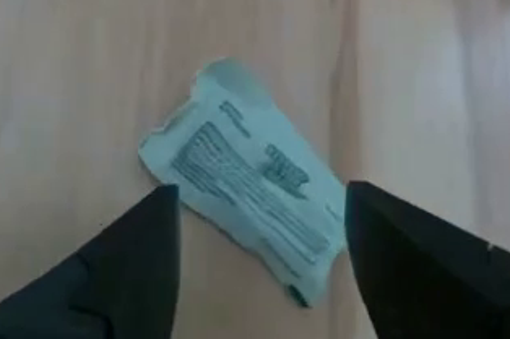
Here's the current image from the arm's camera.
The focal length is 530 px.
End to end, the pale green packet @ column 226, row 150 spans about 2.1 inches.
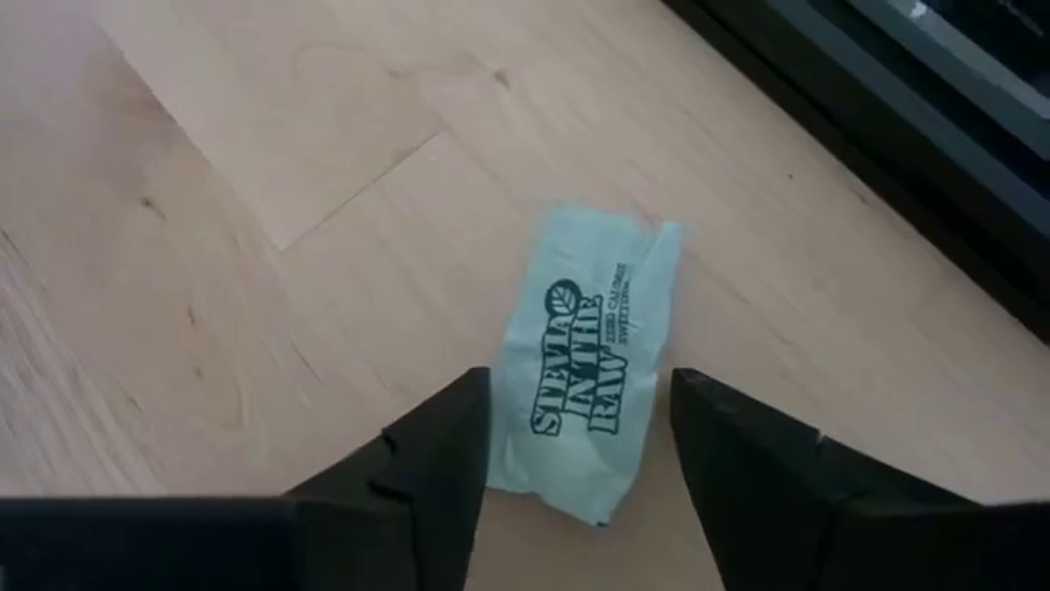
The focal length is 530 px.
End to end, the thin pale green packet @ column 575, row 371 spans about 2.3 inches.
